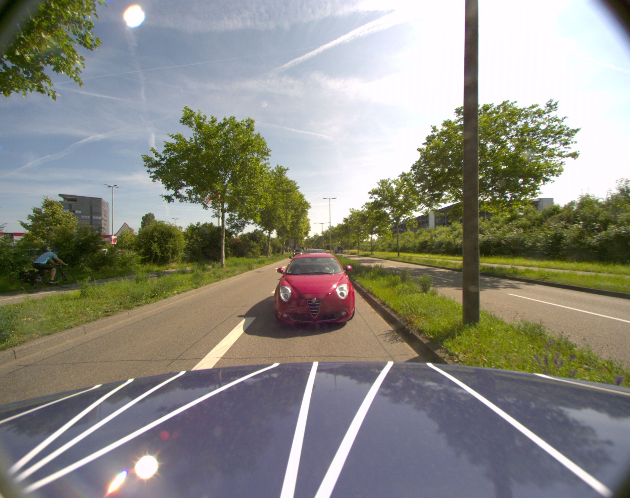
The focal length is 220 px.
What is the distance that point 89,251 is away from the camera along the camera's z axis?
43.4ft

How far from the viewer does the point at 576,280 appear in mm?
10264

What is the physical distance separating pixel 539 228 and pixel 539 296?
2634cm

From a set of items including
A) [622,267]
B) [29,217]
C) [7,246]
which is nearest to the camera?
[7,246]

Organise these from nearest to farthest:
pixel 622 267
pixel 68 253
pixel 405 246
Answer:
pixel 68 253 → pixel 622 267 → pixel 405 246

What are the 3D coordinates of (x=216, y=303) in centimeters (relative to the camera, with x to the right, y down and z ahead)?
(-325, 170, 723)

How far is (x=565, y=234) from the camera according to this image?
65.1 ft

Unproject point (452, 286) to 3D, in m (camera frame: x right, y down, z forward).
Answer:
(6.06, 1.54, 9.87)

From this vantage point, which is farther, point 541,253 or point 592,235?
point 541,253

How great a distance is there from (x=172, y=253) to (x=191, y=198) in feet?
21.6

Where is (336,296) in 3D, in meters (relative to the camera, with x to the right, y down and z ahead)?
(0.40, 0.87, 4.30)

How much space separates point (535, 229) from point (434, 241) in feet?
65.0

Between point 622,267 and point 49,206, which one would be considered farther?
point 49,206

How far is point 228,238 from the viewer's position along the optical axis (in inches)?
1452

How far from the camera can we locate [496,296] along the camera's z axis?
7.83 metres

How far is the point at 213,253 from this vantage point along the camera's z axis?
92.2ft

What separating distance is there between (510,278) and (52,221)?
31575 millimetres

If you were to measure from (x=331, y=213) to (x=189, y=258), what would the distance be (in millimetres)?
22545

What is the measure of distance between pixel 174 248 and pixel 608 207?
131ft

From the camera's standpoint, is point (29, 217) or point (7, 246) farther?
point (29, 217)

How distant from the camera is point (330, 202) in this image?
37.8 m

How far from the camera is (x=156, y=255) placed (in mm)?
19022

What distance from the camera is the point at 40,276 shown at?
8984mm
